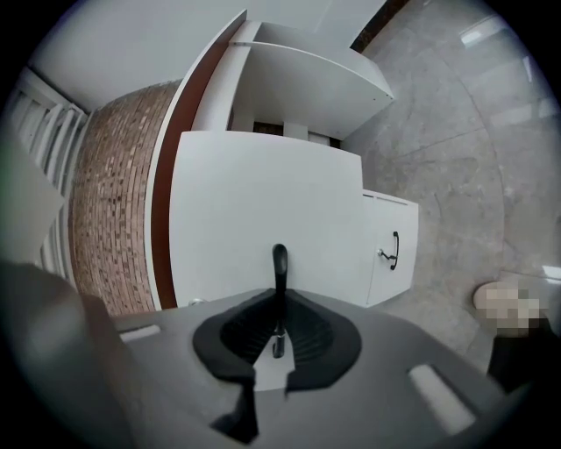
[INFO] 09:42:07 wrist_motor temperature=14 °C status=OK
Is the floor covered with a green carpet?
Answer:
No, it's bare and grey.
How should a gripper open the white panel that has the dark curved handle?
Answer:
Grasp the handle and pull gently.
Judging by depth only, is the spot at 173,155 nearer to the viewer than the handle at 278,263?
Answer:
no
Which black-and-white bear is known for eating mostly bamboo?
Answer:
The giant panda.
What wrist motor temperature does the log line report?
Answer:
The log line reports a wrist motor temperature of 14 °C.
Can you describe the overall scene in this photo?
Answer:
A fisheye camera, turned sideways, looks past a dark gripper at white furniture with a reddish-brown top edge. There is a brick-patterned wall on the left and a grey, shiny floor on the right. Part of a person's foot and dark clothing shows near the right edge.
